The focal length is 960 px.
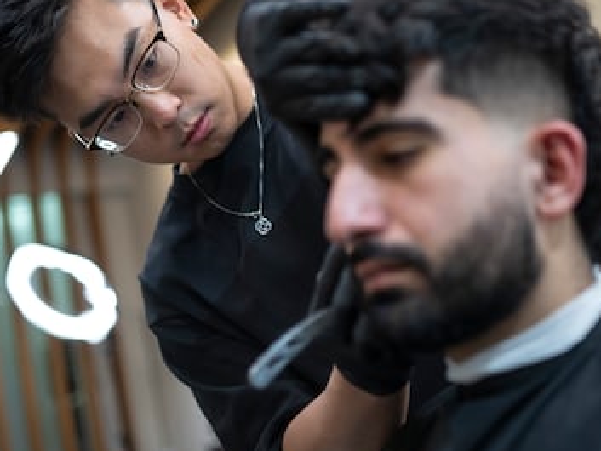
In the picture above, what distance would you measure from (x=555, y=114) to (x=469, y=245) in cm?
20

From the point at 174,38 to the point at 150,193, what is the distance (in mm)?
5427

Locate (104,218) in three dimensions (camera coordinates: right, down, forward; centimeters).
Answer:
(-151, -5, 754)

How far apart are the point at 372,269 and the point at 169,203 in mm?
816

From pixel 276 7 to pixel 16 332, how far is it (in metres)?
6.41

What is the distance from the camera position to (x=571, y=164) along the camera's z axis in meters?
0.96

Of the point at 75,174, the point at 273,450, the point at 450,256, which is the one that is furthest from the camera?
the point at 75,174

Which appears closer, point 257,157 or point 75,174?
point 257,157

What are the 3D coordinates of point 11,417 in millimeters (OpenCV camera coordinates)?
(-2014, 1338, 6877)

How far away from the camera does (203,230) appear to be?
162cm

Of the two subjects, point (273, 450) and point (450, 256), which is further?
point (273, 450)

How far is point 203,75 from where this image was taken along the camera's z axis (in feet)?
5.10

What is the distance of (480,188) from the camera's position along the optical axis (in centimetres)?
90

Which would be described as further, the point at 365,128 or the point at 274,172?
the point at 274,172

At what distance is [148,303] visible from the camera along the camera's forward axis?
1.70 metres

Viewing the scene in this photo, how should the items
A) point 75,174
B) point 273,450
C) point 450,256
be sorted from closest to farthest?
point 450,256 < point 273,450 < point 75,174

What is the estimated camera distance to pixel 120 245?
24.8ft

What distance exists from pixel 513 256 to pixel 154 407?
22.3ft

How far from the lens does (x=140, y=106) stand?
153 centimetres

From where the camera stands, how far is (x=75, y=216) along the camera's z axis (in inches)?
295

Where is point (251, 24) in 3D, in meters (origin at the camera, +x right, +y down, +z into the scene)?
(-0.05, -0.21, 1.02)

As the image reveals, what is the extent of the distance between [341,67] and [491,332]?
317 mm

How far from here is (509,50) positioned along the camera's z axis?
0.96 metres
